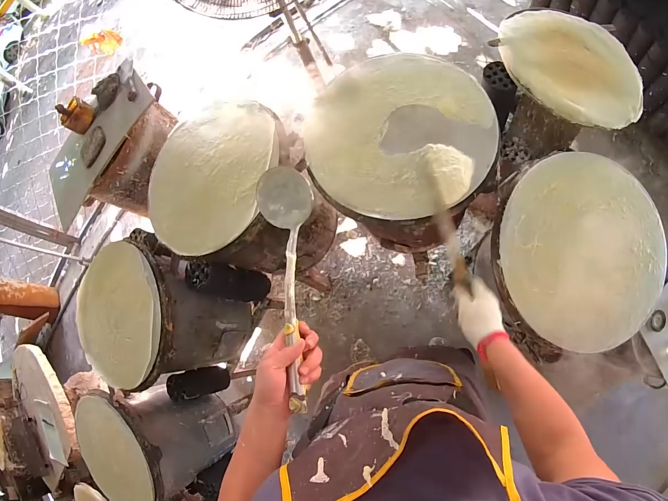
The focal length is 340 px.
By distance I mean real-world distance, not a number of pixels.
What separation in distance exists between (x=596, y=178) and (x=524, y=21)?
441 millimetres

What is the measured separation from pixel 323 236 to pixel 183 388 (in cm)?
67.7

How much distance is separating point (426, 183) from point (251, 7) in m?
2.560

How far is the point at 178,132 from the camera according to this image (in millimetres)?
819

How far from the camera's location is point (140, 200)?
96.9cm

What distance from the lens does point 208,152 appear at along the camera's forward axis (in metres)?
0.754

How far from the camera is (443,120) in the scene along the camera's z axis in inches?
24.72

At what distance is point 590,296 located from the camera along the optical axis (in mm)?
495

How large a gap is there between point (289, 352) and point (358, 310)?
3.554 ft

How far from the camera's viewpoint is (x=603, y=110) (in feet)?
1.703

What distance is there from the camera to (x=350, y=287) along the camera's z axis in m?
1.456

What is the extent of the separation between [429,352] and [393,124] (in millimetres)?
502

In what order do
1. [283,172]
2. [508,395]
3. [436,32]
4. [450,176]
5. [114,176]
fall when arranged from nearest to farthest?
[508,395] < [283,172] < [450,176] < [114,176] < [436,32]

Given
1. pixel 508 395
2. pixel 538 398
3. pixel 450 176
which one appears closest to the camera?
pixel 538 398

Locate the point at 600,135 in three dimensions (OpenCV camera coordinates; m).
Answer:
(1.296, -0.583, 1.238)

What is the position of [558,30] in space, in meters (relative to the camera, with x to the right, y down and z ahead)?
(0.521, -0.543, 0.567)

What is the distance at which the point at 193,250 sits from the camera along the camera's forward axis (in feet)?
2.379

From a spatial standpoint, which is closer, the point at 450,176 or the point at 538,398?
the point at 538,398

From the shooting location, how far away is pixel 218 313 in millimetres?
1002

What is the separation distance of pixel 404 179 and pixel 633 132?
1638mm

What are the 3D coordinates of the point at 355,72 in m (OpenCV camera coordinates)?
(0.038, -0.393, 0.682)

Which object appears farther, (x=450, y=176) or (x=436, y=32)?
(x=436, y=32)
